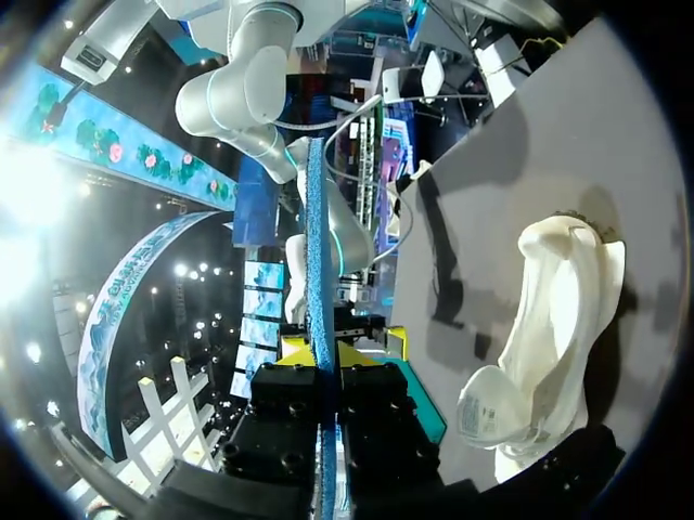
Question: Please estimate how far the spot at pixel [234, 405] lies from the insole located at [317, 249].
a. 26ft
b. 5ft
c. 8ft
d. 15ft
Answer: a.

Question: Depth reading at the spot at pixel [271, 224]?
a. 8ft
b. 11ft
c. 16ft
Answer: a.

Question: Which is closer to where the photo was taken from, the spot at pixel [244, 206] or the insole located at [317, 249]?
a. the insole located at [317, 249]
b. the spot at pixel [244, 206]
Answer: a.

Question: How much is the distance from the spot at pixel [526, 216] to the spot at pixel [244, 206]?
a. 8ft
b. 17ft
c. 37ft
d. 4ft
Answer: a.

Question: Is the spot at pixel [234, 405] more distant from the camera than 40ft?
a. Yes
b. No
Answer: b.

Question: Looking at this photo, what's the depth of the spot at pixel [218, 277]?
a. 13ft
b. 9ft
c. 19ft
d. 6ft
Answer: c.

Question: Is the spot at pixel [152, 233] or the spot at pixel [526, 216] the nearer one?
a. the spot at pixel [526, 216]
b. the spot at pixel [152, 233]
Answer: a.

